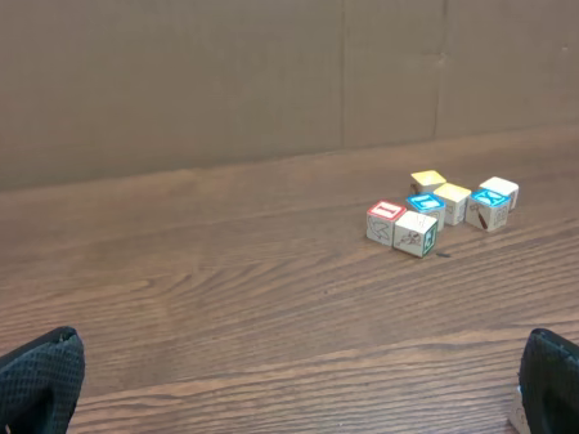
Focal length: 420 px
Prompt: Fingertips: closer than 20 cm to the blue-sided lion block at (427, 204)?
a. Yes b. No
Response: b. No

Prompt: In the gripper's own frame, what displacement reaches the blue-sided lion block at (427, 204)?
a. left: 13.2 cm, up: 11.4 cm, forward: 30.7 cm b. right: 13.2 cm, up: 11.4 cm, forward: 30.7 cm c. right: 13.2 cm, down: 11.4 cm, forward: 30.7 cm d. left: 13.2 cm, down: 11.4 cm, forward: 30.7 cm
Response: c. right: 13.2 cm, down: 11.4 cm, forward: 30.7 cm

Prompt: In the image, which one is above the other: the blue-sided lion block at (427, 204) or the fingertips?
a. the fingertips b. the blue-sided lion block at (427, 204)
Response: b. the blue-sided lion block at (427, 204)

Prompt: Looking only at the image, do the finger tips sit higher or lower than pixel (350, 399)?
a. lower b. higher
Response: b. higher

